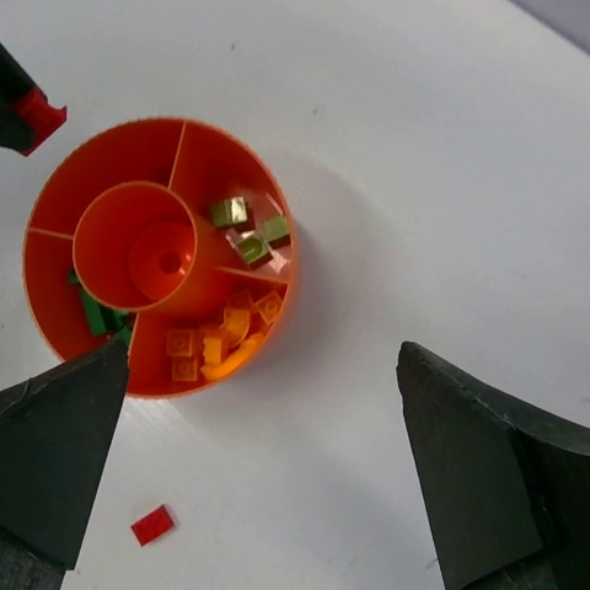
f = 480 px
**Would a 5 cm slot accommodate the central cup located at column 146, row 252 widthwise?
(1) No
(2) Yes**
(1)

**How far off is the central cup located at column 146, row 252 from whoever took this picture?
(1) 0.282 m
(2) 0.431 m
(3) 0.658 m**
(1)

